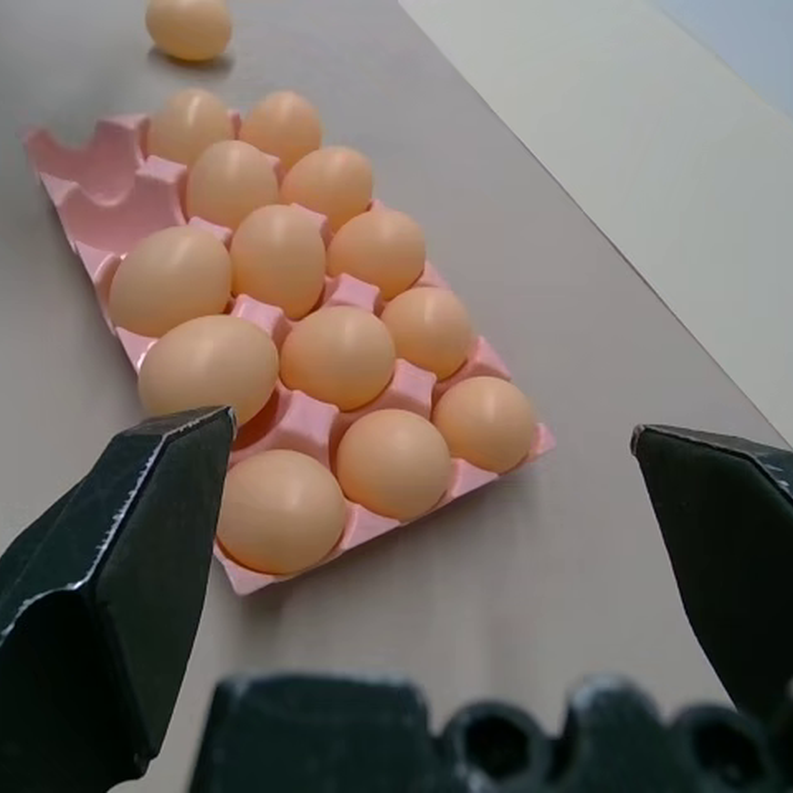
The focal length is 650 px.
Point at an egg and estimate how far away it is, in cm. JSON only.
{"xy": [484, 417], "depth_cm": 23.9}
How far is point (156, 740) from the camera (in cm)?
6.7
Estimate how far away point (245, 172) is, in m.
0.281
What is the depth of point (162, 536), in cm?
7.0
